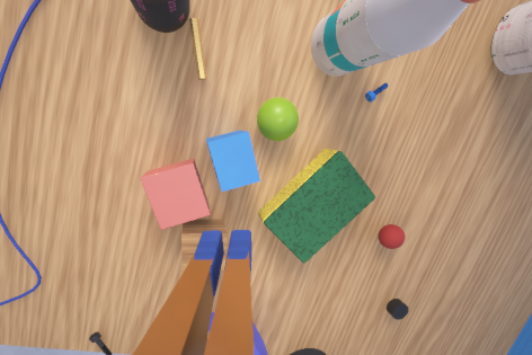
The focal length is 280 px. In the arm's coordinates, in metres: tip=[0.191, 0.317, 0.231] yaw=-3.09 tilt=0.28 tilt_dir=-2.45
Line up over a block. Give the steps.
Block: pixel (233, 159)
Going straight down, the gripper lands at: (210, 175)
Gap right in the image ~ 0.020 m
Gap up in the image ~ 0.024 m
Image right, in the arm's axes = (cos(yaw), sin(yaw)) = (cos(-3.09), sin(-3.09)) = (-0.999, -0.052)
Image up, in the arm's axes = (-sin(yaw), cos(yaw)) = (0.052, -0.999)
Move = gap right * image right + gap up * image up = 0.020 * (-0.999, -0.052) + 0.024 * (0.052, -0.999) = (-0.019, -0.025) m
Goal = tip + move = (0.191, 0.317) + (-0.019, -0.025) = (0.172, 0.292) m
Length of the move = sqrt((-0.019)**2 + (-0.025)**2) = 0.031 m
Lined up before moving (within 0.02 m)? 0.031 >= 0.02, so no
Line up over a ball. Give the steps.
Ball: pixel (277, 118)
Going straight down, the gripper lands at: (210, 175)
Gap right in the image ~ 0.066 m
Gap up in the image ~ 0.058 m
Image right, in the arm's axes = (cos(yaw), sin(yaw)) = (cos(-3.09), sin(-3.09)) = (-0.999, -0.052)
Image up, in the arm's axes = (-sin(yaw), cos(yaw)) = (0.052, -0.999)
Move = gap right * image right + gap up * image up = 0.066 * (-0.999, -0.052) + 0.058 * (0.052, -0.999) = (-0.063, -0.061) m
Goal = tip + move = (0.191, 0.317) + (-0.063, -0.061) = (0.128, 0.256) m
Length of the move = sqrt((-0.063)**2 + (-0.061)**2) = 0.088 m
Lined up before moving (within 0.02 m)? 0.088 >= 0.02, so no
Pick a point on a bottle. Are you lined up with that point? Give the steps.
Bottle: pixel (381, 29)
Going straight down, the gripper lands at: (210, 175)
Gap right in the image ~ 0.119 m
Gap up in the image ~ 0.113 m
Image right, in the arm's axes = (cos(yaw), sin(yaw)) = (cos(-3.09), sin(-3.09)) = (-0.999, -0.052)
Image up, in the arm's axes = (-sin(yaw), cos(yaw)) = (0.052, -0.999)
Move = gap right * image right + gap up * image up = 0.119 * (-0.999, -0.052) + 0.113 * (0.052, -0.999) = (-0.113, -0.119) m
Goal = tip + move = (0.191, 0.317) + (-0.113, -0.119) = (0.078, 0.198) m
Length of the move = sqrt((-0.113)**2 + (-0.119)**2) = 0.164 m
Lined up (within 0.02 m)? 0.164 >= 0.02, so no
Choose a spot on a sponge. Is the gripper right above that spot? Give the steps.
Sponge: pixel (317, 204)
Going straight down, the gripper lands at: (210, 175)
Gap right in the image ~ 0.111 m
Gap up in the image ~ -0.032 m
Image right, in the arm's axes = (cos(yaw), sin(yaw)) = (cos(-3.09), sin(-3.09)) = (-0.999, -0.052)
Image up, in the arm's axes = (-sin(yaw), cos(yaw)) = (0.052, -0.999)
Move = gap right * image right + gap up * image up = 0.111 * (-0.999, -0.052) + (-0.032) * (0.052, -0.999) = (-0.113, 0.026) m
Goal = tip + move = (0.191, 0.317) + (-0.113, 0.026) = (0.078, 0.343) m
Length of the move = sqrt((-0.113)**2 + 0.026**2) = 0.116 m
Lined up (within 0.02 m)? 0.116 >= 0.02, so no
